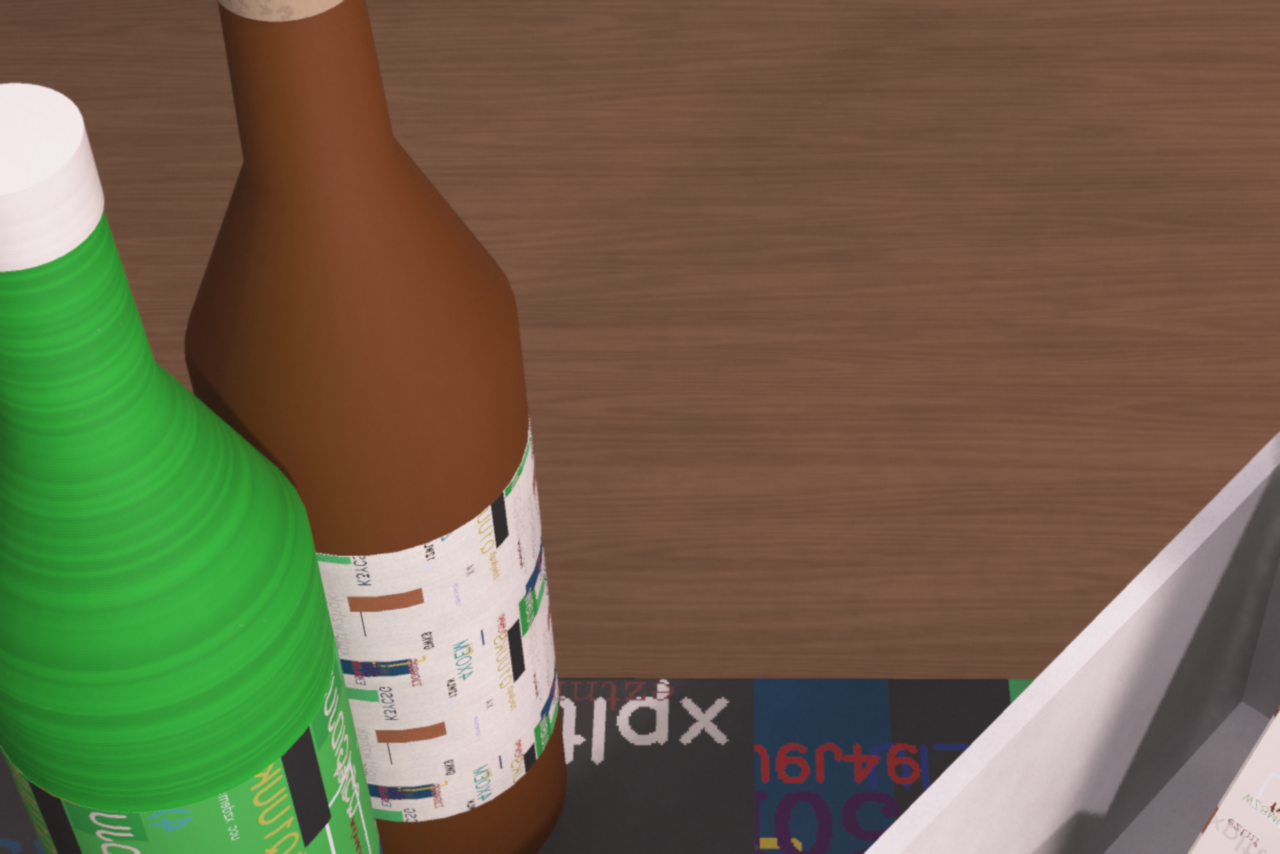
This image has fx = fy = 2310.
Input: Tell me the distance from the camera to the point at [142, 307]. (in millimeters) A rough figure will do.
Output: roughly 1760 millimetres
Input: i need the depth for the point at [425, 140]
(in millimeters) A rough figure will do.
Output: roughly 1879 millimetres
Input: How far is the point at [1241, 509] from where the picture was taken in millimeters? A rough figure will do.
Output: roughly 571 millimetres
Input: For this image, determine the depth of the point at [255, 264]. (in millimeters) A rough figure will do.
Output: roughly 489 millimetres
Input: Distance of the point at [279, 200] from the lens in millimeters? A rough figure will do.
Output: roughly 479 millimetres
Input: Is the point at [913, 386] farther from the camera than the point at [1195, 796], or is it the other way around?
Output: the point at [913, 386]
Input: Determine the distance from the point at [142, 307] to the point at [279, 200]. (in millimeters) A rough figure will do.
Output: roughly 1317 millimetres
